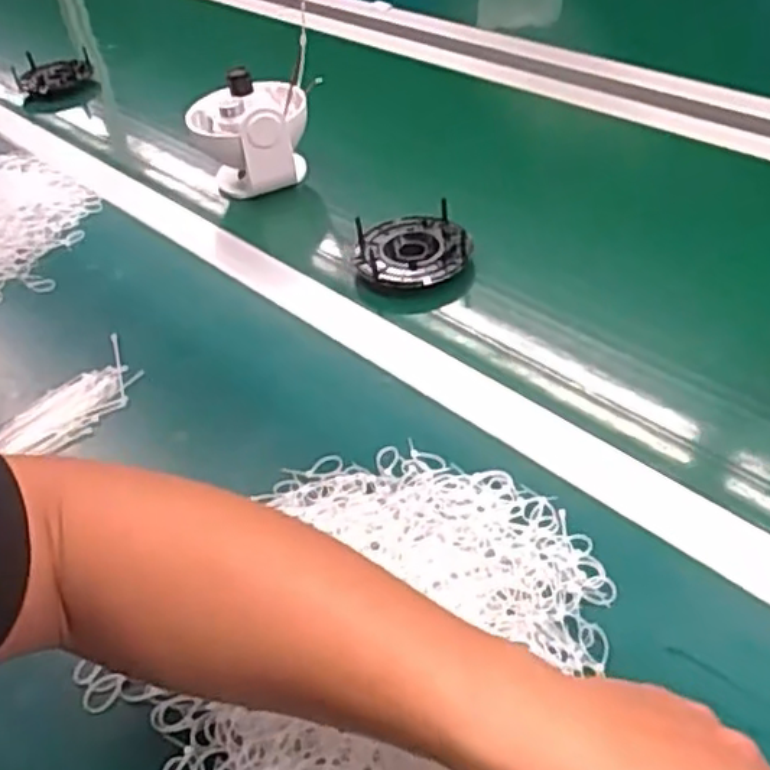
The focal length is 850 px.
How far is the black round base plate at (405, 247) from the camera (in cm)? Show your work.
Edges: (353, 265), (469, 237)
True span ≈ 10.3 cm
Apparent span = √((469 - 353)² + (265 - 237)²) = 119 px
Distance = focal length × true span / apparent span = 850 × 10.3 / 119 = 73.6 cm
